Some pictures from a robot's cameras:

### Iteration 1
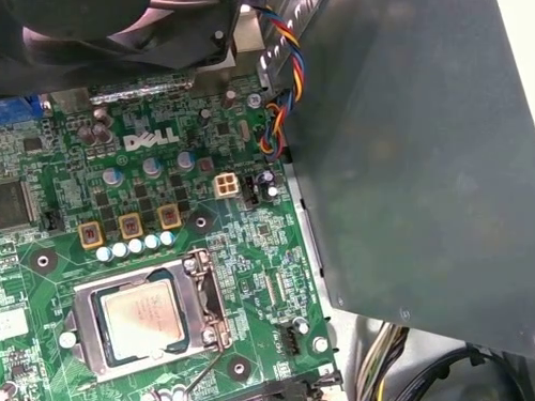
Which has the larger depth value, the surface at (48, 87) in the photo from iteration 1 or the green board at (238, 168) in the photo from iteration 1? the green board at (238, 168) in the photo from iteration 1

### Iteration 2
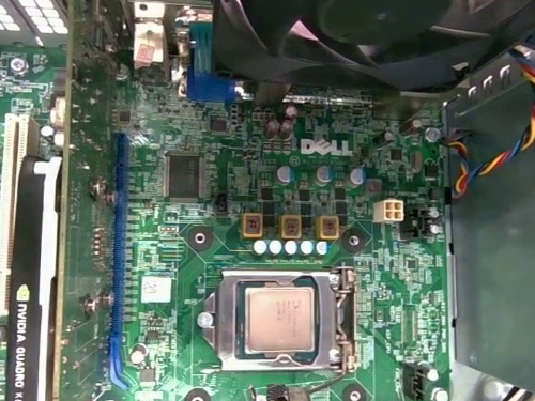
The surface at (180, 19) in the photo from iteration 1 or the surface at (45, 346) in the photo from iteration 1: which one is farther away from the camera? the surface at (45, 346) in the photo from iteration 1
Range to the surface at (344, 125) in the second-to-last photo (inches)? approximately 6.8 in
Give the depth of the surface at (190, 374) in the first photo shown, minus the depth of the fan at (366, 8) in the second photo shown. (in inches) 3.3 in
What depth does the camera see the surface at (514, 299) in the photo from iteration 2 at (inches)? approximately 7.1 in
